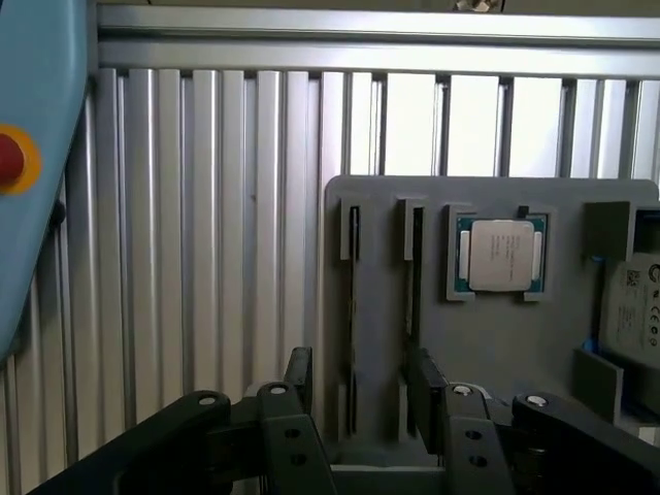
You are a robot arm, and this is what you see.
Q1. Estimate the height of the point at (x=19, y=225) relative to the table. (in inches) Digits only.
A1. 1.7

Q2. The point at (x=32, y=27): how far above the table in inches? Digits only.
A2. 1.8

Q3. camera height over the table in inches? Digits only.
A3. 10.2

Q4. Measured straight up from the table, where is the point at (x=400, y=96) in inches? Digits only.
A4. 0.0

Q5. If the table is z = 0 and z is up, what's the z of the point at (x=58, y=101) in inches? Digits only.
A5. 1.7

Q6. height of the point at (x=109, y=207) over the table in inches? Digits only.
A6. 0.0

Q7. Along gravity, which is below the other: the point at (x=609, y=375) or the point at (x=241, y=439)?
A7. point at (x=609, y=375)

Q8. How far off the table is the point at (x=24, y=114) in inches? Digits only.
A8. 1.8

